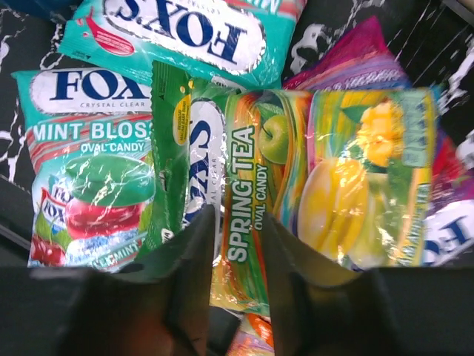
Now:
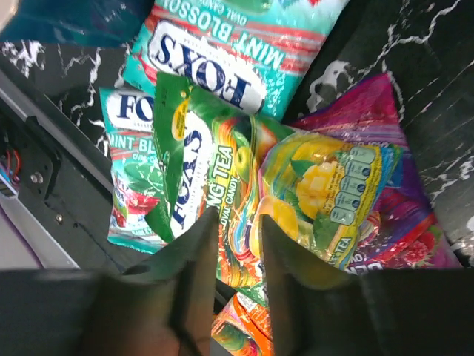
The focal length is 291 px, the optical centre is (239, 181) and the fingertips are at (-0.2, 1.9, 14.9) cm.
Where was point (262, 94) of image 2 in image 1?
[261, 41]
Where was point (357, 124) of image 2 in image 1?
[363, 58]
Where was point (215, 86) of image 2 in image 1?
[201, 40]
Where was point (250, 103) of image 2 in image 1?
[246, 54]
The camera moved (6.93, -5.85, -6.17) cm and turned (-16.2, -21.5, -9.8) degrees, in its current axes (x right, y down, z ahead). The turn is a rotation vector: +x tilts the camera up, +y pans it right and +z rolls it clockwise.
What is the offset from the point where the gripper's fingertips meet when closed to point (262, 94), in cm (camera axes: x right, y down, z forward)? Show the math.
Match in image 1: (261, 41)
Lens distortion: small
Without the rotation = (261, 41) rotated by (16.2, 21.5, 9.8) degrees = (444, -93)
Disparity in y = -93 - 94 = -187 px
Pixels from centre = -93 - 181 = -274 px
Depth = (focal length * move down - pixels from centre * move ahead) / disparity = (291 * (-5.85) - (-274) * (-6.17)) / (-187) = (-1702.35 - 1690.58) / (-187) = -3392.93 / (-187) = 18.1 cm
Right of the camera = (x - centre x) * depth / focal length = (262 - 239) * 18.1 / 291 = 1.4 cm
Down from the camera = (y - centre y) * depth / focal length = (94 - 181) * 18.1 / 291 = -5.4 cm
Offset = (right, down, depth) - fingertips = (1.4, -5.4, 18.1) - (-0.2, 1.9, 14.9) = (1.6, -7.3, 3.2) cm
If I closed now, would that point be between the fingertips? no
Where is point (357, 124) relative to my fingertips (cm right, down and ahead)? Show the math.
Match in image 1: (363, 58)
Lens distortion: small
Without the rotation = (363, 58) rotated by (16.2, 21.5, 9.8) degrees = (624, -76)
Disparity in x = 624 - 357 = 267 px
Pixels from centre = 624 - 239 = 385 px
Depth = (focal length * move right - pixels from centre * move ahead) / disparity = (291 * 6.93 - 385 * (-6.17)) / 267 = (2016.63 - (-2375.45)) / 267 = 4392.08 / 267 = 16.4 cm
Right of the camera = (x - centre x) * depth / focal length = (357 - 239) * 16.4 / 291 = 6.7 cm
Down from the camera = (y - centre y) * depth / focal length = (124 - 181) * 16.4 / 291 = -3.2 cm
Offset = (right, down, depth) - fingertips = (6.7, -3.2, 16.4) - (-0.2, 1.9, 14.9) = (6.9, -5.1, 1.5) cm
If I closed now, would that point be between the fingertips? no
